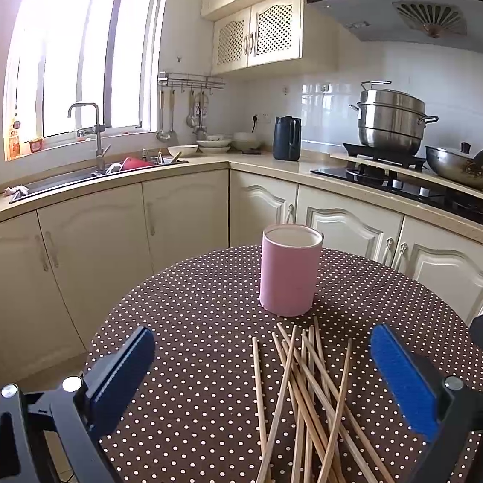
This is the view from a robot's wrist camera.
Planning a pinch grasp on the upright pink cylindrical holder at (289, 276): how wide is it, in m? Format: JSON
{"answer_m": 0.080}
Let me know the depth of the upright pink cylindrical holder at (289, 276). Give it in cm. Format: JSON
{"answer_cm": 34.3}
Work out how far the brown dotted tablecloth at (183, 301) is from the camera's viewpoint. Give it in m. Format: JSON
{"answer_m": 0.387}
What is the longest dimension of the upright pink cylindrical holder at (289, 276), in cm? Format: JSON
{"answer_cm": 13.5}
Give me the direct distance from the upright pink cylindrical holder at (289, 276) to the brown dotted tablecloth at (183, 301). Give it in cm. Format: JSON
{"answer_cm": 16.8}
